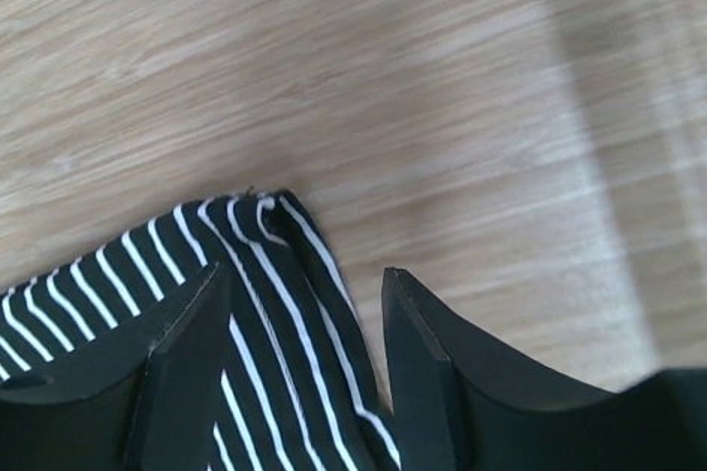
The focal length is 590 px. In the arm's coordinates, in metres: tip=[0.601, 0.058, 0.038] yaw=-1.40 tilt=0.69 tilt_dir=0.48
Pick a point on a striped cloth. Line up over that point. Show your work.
Striped cloth: at (305, 462)
Spot straight below the gripper: (316, 257)
Gap right in the picture ~ -0.003 m
Gap up in the picture ~ -0.069 m
Picture right, in the arm's axes = (cos(yaw), sin(yaw)) = (cos(-1.40), sin(-1.40)) = (0.170, -0.985)
Picture up, in the arm's axes = (-sin(yaw), cos(yaw)) = (0.985, 0.170)
Move = gap right * picture right + gap up * picture up = -0.003 * (0.170, -0.985) + (-0.069) * (0.985, 0.170) = (-0.068, -0.009) m
New position = tip + move = (0.601, 0.058) + (-0.068, -0.009) = (0.533, 0.049) m
Distance to move = sqrt((-0.068)**2 + (-0.009)**2) = 0.069 m
Lined up already (within 0.02 m)? 0.069 >= 0.02, so no
